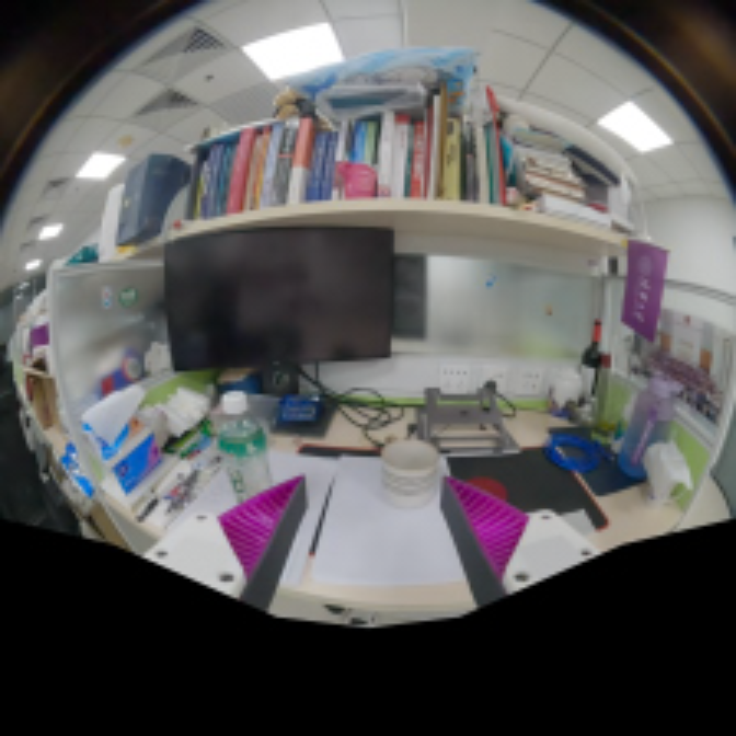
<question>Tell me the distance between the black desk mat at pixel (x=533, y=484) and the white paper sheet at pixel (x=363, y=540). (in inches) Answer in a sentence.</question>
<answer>The actual distance between the black desk mat at pixel (x=533, y=484) and the white paper sheet at pixel (x=363, y=540) is close to 13.0 inches.</answer>
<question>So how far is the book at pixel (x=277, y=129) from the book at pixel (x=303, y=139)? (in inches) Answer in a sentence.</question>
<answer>Between the book at pixel (x=277, y=129) and the book at pixel (x=303, y=139), the distance is 3.3 inches.</answer>
